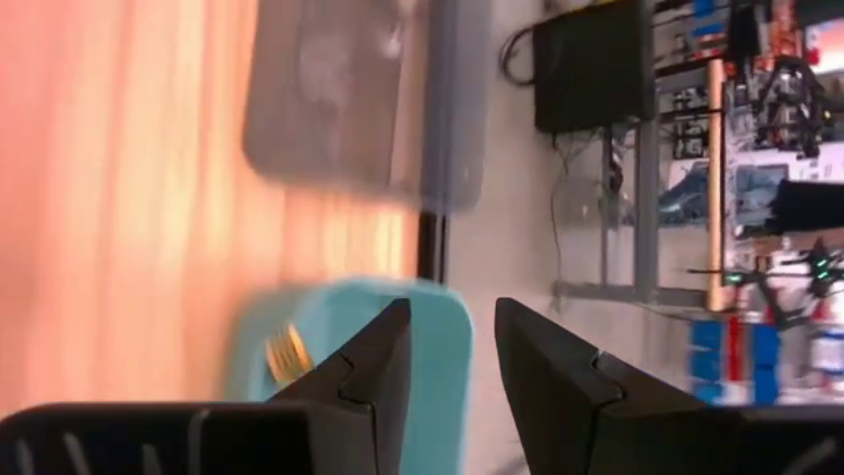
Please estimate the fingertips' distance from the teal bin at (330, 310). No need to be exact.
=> It's 0.20 m.
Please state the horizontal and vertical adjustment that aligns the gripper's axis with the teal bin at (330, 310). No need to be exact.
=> It's 0.07 m left and 0.09 m down in the gripper's frame.
